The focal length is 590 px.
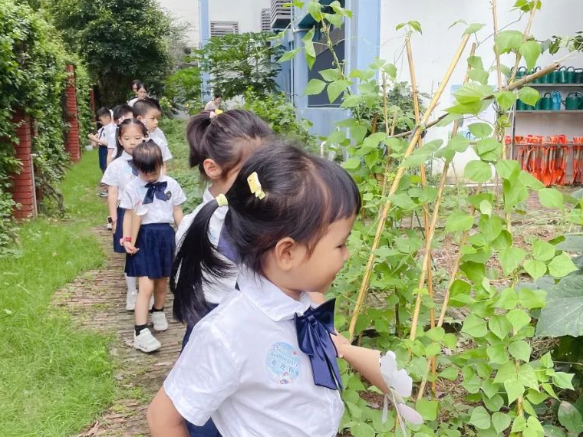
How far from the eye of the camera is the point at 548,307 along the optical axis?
2.09m

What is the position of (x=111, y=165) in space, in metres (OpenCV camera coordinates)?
(-1.31, -0.38, 4.31)

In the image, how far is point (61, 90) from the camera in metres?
10.3

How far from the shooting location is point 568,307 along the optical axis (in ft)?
6.79

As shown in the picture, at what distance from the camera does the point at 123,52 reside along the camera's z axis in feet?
58.7

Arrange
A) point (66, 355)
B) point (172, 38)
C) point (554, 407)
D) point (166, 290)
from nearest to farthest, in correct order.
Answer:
1. point (554, 407)
2. point (66, 355)
3. point (166, 290)
4. point (172, 38)

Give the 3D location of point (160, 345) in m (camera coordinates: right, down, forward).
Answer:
(-0.83, 0.80, 3.74)

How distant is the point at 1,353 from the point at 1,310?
22.2 inches

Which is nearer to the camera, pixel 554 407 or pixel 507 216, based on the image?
pixel 507 216

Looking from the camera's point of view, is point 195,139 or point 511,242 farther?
point 195,139

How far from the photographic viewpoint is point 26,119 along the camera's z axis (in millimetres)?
6239

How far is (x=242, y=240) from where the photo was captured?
4.12 feet

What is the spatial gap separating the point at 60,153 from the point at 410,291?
28.3ft

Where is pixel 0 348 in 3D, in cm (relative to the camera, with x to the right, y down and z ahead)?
(-165, 74, 337)

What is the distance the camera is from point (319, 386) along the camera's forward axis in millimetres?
1274

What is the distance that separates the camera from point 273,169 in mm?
1236

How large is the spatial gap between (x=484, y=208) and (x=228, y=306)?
912mm

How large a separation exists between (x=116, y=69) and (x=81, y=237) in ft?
44.3

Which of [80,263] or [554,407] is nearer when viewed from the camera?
[554,407]

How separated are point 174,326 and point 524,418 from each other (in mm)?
2722

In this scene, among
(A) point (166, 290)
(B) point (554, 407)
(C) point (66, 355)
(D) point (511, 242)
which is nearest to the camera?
(D) point (511, 242)

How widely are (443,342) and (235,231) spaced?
0.94 m

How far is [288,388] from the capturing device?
1212 millimetres
